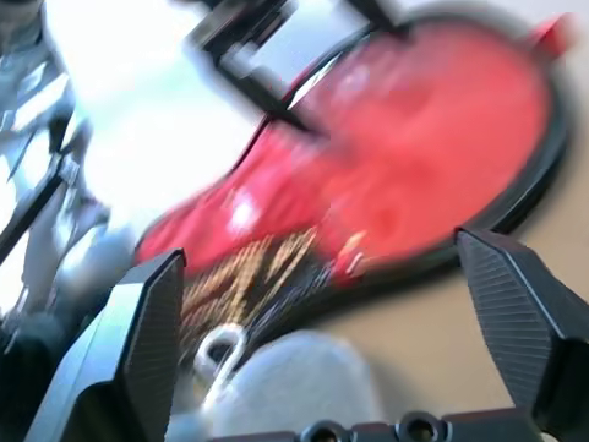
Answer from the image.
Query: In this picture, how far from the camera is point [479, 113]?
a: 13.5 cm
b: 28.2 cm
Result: b: 28.2 cm
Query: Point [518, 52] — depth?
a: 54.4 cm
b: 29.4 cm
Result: b: 29.4 cm
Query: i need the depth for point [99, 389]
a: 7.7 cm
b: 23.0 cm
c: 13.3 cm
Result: a: 7.7 cm
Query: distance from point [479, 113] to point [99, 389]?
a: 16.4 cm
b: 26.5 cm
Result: b: 26.5 cm
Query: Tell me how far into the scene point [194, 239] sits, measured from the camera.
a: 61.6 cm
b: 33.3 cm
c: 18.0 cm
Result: b: 33.3 cm
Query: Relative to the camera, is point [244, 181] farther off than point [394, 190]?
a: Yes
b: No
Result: a: Yes
